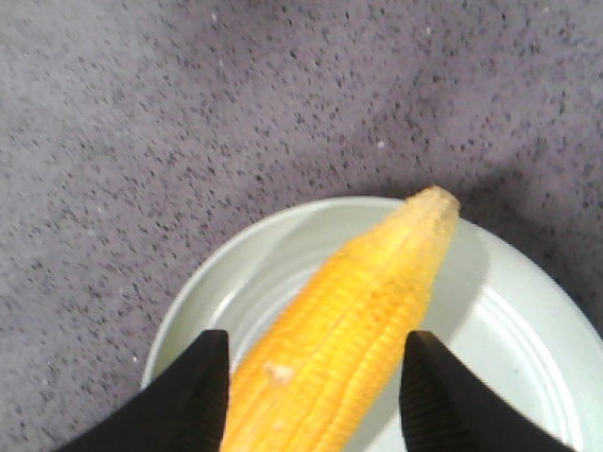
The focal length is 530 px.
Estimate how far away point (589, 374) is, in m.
0.182
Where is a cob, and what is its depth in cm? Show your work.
Position in the image: (308, 382)
Opposite edges: (280, 316), (380, 389)
Span in pixels = sqrt((380 - 280)^2 + (389 - 316)^2) = 124 px
Real span ≈ 4.3 cm
Distance = focal length * real span / span in pixels = 530 * 4.3 / 124 = 18.4 cm
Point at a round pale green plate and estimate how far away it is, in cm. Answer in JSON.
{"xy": [505, 318], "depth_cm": 19.8}
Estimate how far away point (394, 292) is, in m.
0.177
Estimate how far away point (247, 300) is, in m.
0.231
